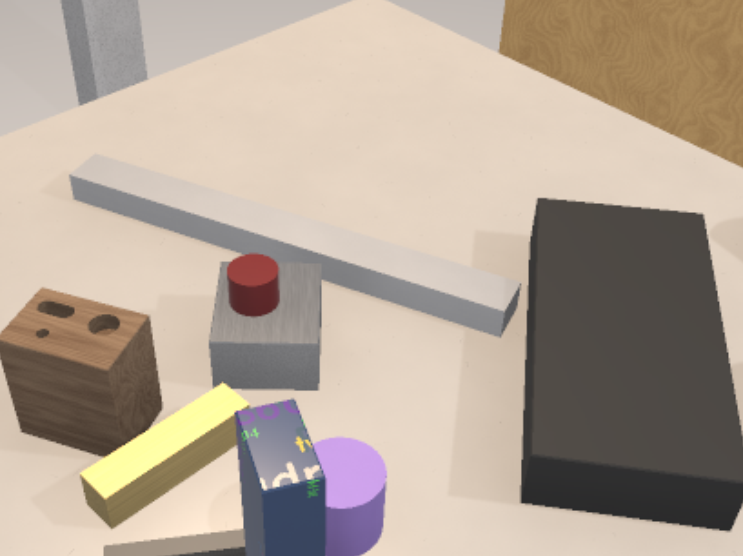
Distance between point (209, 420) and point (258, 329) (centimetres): 6.0
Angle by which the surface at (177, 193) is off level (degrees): 0
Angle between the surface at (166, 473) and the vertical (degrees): 0
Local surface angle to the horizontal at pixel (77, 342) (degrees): 0
